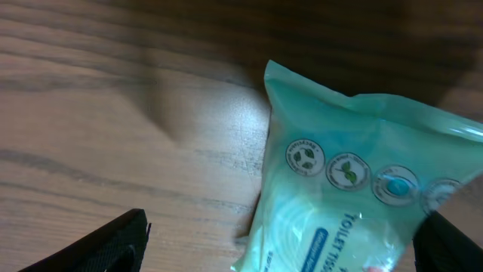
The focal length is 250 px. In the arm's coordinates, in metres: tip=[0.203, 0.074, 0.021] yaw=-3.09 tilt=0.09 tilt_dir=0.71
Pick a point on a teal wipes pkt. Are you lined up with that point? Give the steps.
Teal wipes pkt: pixel (373, 155)
Spot straight below the gripper: (246, 168)
Gap right in the image: about 0.044 m
Gap up in the image: about 0.031 m
Image right, in the arm's axes = (cos(yaw), sin(yaw)) = (cos(-3.09), sin(-3.09)) = (-0.999, -0.052)
Image up, in the arm's axes = (-sin(yaw), cos(yaw)) = (0.052, -0.999)
Move = gap right * image right + gap up * image up = 0.044 * (-0.999, -0.052) + 0.031 * (0.052, -0.999) = (-0.042, -0.033) m
New position = tip + move = (0.203, 0.074) + (-0.042, -0.033) = (0.161, 0.041) m
Length of the move = sqrt((-0.042)^2 + (-0.033)^2) = 0.053 m
Lined up (within 0.02 m)? 0.053 >= 0.02, so no
